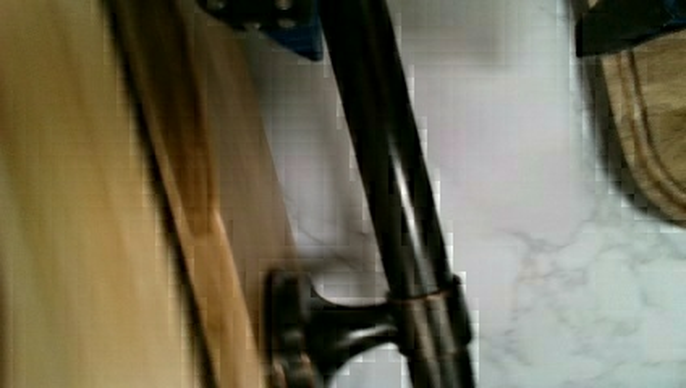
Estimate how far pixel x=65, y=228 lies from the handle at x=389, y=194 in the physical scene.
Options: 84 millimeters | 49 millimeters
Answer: 84 millimeters
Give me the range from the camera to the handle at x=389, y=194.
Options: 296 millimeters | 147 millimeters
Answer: 147 millimeters
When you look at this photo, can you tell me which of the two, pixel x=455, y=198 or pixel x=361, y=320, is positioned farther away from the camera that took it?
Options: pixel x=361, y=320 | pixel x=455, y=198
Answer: pixel x=455, y=198
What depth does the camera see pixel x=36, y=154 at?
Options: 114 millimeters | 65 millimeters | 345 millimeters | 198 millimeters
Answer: 114 millimeters
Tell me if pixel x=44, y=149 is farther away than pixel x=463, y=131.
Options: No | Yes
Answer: No
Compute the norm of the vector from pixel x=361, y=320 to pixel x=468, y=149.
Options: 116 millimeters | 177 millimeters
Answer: 116 millimeters
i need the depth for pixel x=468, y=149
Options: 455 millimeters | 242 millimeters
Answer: 242 millimeters
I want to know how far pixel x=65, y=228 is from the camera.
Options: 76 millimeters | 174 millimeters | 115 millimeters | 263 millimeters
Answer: 115 millimeters
